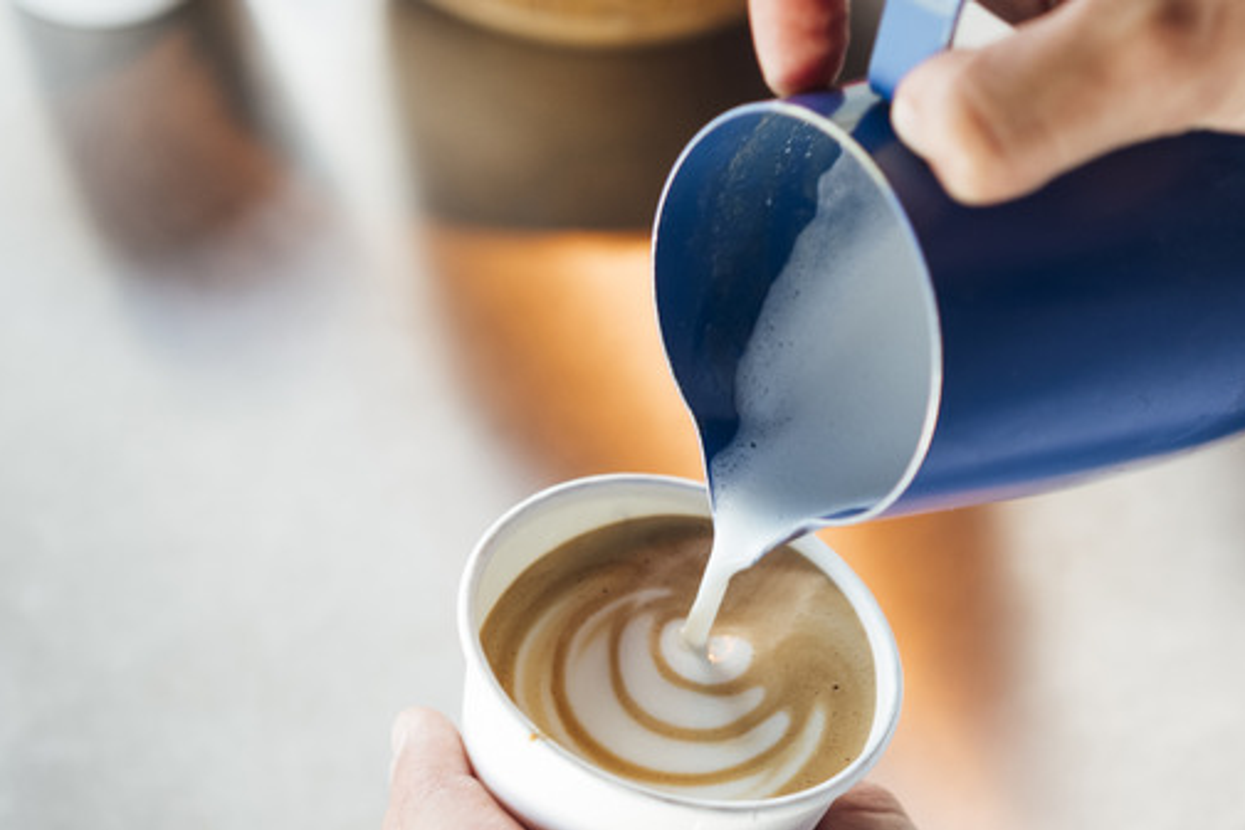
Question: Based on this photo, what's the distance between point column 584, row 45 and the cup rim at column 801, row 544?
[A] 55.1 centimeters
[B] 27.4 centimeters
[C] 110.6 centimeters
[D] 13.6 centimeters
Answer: B

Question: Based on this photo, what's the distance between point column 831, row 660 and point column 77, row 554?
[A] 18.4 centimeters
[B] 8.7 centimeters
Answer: A

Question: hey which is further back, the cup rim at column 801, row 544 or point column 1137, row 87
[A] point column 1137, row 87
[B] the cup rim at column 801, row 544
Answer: B

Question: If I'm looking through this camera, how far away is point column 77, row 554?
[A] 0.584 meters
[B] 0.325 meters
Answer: A

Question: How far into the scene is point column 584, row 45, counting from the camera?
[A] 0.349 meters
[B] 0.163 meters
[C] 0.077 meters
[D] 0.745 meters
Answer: D

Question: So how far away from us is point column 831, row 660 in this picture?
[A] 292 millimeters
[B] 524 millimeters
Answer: B

